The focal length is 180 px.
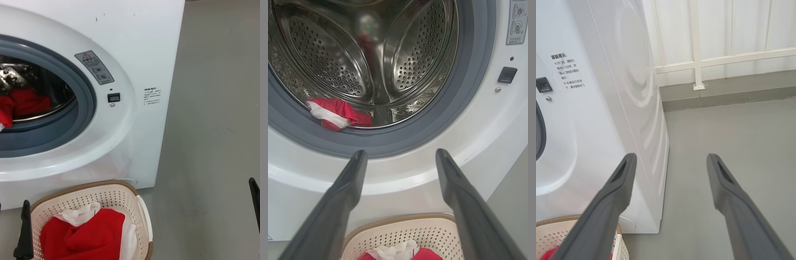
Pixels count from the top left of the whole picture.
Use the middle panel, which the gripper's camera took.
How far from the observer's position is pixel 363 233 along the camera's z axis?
1.231 feet

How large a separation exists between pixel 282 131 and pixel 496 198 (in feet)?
2.245

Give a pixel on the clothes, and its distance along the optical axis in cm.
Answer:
(338, 113), 32.2 cm

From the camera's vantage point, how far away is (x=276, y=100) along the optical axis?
0.842 ft

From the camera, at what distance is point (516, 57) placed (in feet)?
0.760

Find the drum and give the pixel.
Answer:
(332, 53)

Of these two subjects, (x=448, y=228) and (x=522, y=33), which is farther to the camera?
(x=448, y=228)

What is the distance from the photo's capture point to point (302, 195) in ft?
1.090

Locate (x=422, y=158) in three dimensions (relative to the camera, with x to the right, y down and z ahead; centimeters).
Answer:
(4.6, 5.5, 33.7)

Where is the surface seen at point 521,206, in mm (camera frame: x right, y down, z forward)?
(439, 272, 616)

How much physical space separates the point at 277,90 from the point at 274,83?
0.037 feet

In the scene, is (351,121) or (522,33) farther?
(351,121)

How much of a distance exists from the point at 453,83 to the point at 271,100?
0.266 meters

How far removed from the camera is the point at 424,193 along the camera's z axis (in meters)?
0.370

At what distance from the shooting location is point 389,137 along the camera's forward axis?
12.79 inches

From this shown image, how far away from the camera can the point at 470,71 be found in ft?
0.777

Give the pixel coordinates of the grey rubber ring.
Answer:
[394,141]

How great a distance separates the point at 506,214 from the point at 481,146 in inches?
17.08

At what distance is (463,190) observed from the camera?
7.2cm

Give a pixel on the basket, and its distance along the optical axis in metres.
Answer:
(404, 227), 0.406 metres

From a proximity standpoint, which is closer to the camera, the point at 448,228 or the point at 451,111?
the point at 451,111
